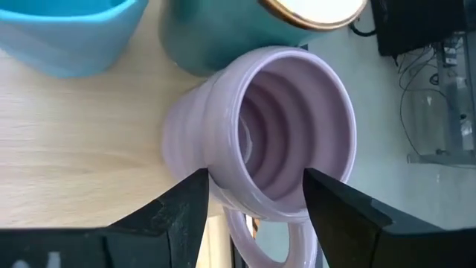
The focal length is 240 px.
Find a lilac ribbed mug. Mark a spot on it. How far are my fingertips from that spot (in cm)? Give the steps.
Where the fingertips would meet: at (259, 176), depth ≈ 10.9 cm
Lilac ribbed mug: at (260, 125), depth ≈ 17.3 cm
Forward = object depth - fingertip depth = 17.3 - 10.9 = 6.4 cm
Right of the fingertips ≈ 0.7 cm
Down from the fingertips ≈ -2.6 cm
Distance = √(forward² + right² + down²) = √(6.4² + 0.7² + (-2.6)²) = 6.9 cm
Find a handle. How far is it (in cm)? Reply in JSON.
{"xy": [303, 238], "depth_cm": 12.8}
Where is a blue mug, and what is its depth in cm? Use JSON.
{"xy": [67, 36], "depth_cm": 9.2}
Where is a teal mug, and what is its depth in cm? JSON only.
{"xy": [212, 30], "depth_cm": 12.8}
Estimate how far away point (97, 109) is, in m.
0.17
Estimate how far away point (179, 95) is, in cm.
19.8
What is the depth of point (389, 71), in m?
2.04
